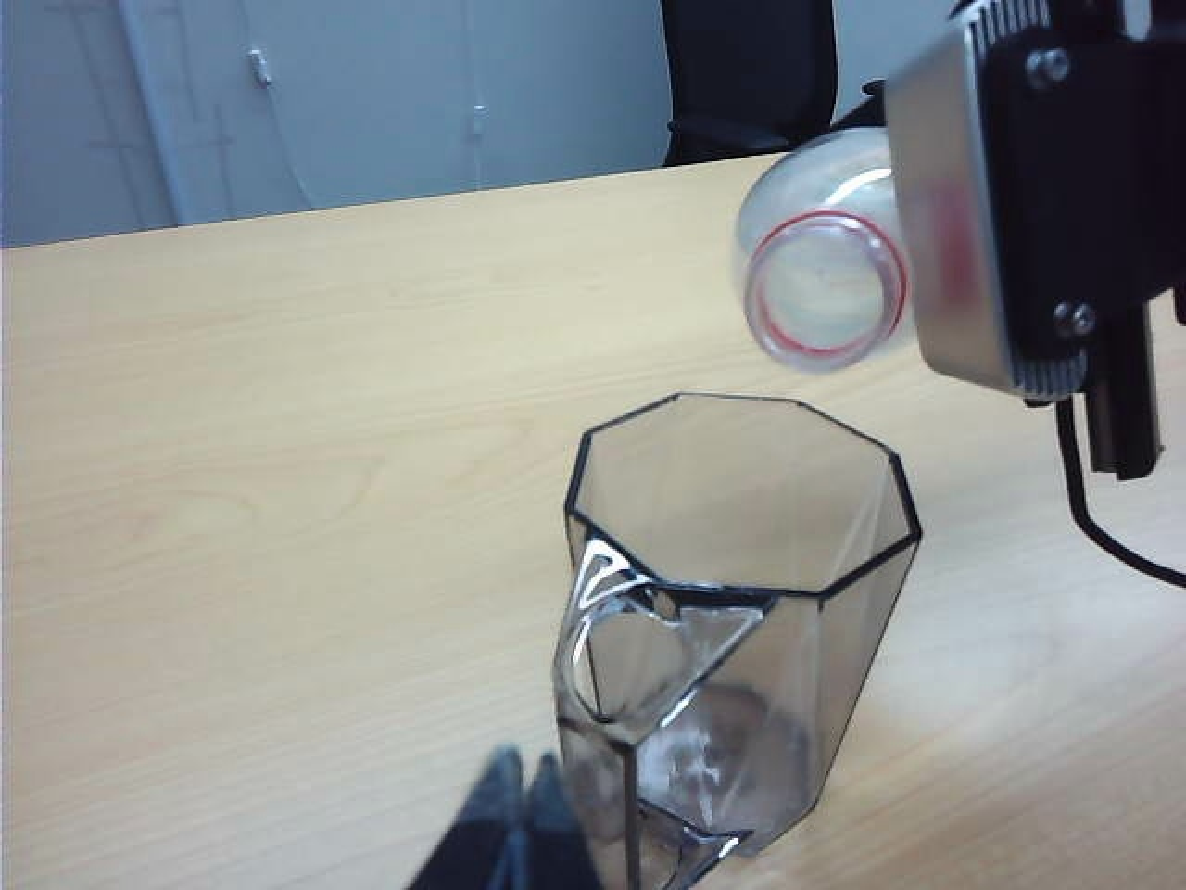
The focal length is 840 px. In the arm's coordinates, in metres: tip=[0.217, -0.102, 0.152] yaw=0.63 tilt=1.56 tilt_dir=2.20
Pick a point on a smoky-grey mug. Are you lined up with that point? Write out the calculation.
Smoky-grey mug: pixel (742, 614)
Going straight down, the gripper lands: below the image
Error right in the image ≈ 0.034 m
Error up in the image ≈ 0.060 m
Image right, in the arm's axes = (cos(yaw), sin(yaw)) = (cos(0.63), sin(0.63)) = (0.808, 0.589)
Image up, in the arm's axes = (-sin(yaw), cos(yaw)) = (-0.589, 0.808)
Move = error right · image right + error up · image up = 0.034 · (0.808, 0.589) + 0.060 · (-0.589, 0.808) = (-0.008, 0.069) m
New position = tip + move = (0.217, -0.102) + (-0.008, 0.069) = (0.209, -0.033) m
Distance to move = √((-0.008)² + 0.069²) = 0.069 m
Lined up (within 0.02 m)? 0.069 ≥ 0.02, so no
